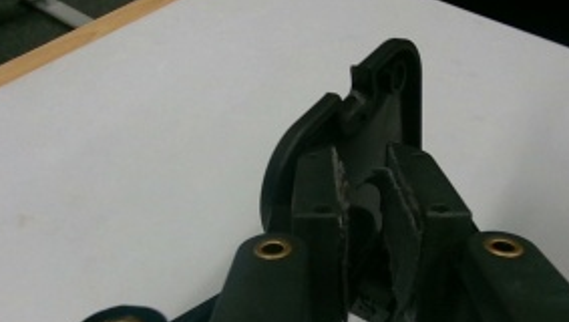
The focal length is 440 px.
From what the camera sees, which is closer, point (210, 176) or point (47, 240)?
point (47, 240)

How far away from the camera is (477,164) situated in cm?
30.8

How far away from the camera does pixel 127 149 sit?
31.1 cm

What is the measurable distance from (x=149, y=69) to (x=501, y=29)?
34.4 centimetres

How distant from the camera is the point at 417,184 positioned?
0.088m

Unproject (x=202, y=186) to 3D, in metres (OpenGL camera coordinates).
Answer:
(-0.053, -0.017, -0.290)

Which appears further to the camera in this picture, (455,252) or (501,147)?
(501,147)

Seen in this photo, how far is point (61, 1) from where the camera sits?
162.7cm

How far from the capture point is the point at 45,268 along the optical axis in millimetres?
249

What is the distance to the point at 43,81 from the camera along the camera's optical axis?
362 millimetres

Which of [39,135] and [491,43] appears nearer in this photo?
[39,135]

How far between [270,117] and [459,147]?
0.145 m

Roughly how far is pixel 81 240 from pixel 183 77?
0.160 meters

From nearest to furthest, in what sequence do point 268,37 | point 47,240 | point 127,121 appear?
point 47,240
point 127,121
point 268,37

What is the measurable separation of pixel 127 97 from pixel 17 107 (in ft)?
0.248

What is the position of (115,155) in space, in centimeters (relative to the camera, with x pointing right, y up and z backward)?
(-11.3, 0.3, -30.7)

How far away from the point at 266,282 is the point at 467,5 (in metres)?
0.569

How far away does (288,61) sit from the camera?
0.388 meters

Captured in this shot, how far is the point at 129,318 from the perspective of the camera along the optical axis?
0.208 feet

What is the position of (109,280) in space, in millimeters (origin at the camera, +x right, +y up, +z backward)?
(-94, -65, -244)

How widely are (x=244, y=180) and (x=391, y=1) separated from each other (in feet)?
0.960

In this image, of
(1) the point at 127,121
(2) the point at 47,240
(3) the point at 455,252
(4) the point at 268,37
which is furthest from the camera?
(4) the point at 268,37

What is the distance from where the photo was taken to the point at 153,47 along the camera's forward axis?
399 mm
